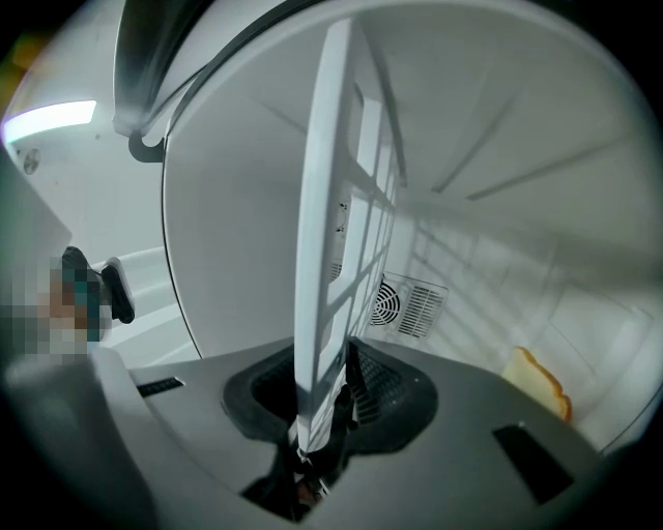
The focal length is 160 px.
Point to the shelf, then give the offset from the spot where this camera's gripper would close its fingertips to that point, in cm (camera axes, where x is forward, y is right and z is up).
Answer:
(322, 248), offset (-6.2, 0.4, 5.7)

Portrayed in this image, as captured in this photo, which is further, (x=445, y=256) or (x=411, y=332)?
(x=411, y=332)

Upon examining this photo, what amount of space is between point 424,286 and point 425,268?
0.087 feet

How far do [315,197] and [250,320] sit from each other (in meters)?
0.217

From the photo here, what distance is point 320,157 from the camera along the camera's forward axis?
0.038 meters

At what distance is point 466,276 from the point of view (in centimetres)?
17.6

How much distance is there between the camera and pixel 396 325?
236 millimetres

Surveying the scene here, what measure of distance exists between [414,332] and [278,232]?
0.866 ft

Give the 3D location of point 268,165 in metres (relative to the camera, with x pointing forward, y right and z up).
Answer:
(0.137, -0.065, 0.099)

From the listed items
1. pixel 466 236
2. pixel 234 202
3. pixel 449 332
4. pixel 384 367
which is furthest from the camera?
pixel 449 332

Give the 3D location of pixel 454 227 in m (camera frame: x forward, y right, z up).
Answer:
(0.169, 0.156, 0.045)

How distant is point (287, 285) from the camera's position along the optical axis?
0.254 meters

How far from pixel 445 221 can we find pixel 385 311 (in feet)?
0.518

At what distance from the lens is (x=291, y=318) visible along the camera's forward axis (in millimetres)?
285

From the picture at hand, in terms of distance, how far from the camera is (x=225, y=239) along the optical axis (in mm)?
145

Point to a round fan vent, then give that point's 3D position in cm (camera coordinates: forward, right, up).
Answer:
[386, 301], at (23.0, 8.4, -6.1)

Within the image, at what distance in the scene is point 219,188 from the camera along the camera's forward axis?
123 mm

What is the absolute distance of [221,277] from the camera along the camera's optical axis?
151mm

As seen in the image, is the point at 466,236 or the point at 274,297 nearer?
the point at 466,236
